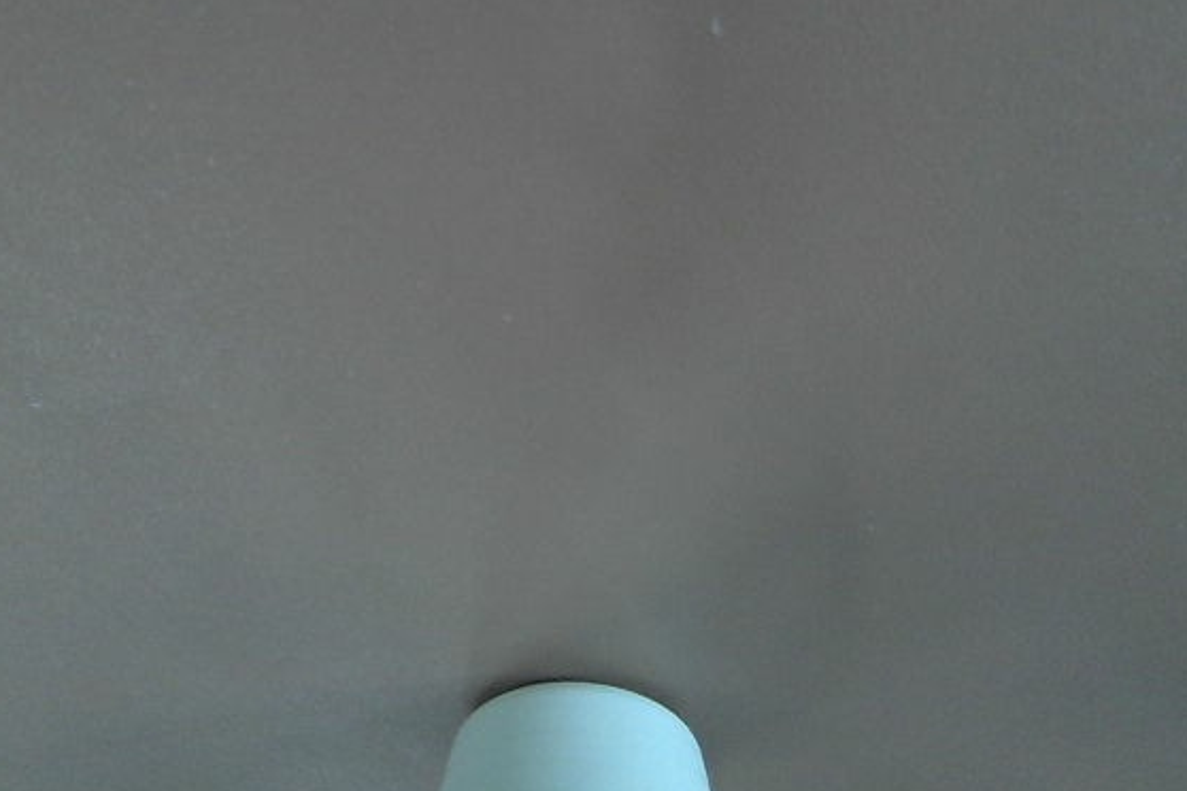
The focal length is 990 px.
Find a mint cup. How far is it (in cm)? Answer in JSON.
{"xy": [558, 758], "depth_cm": 20.4}
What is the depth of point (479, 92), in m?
0.14
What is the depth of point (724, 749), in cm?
23.5
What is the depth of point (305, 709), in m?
0.23
